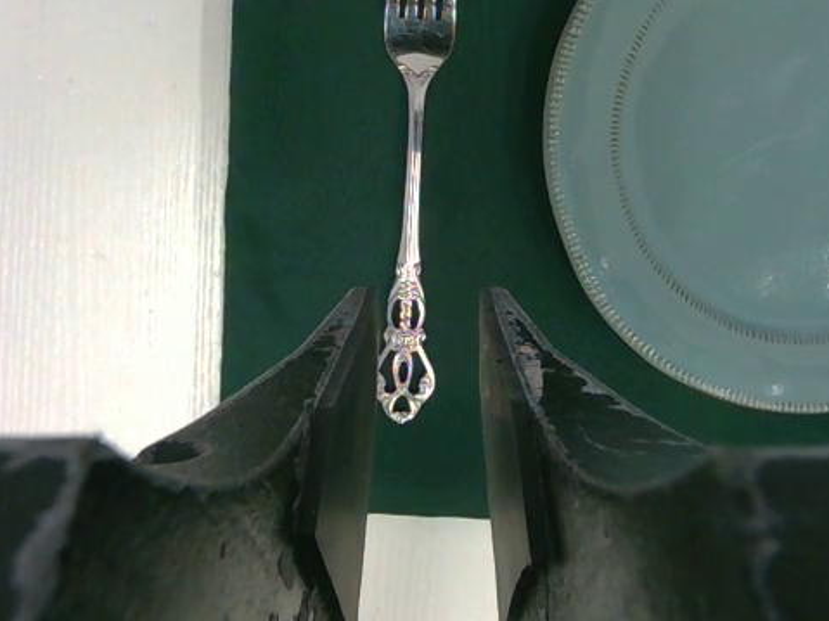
left/right shift for the silver fork (mm; use signs: + is right): -4
the silver fork ahead of fingertips along the gripper's axis (mm): 158
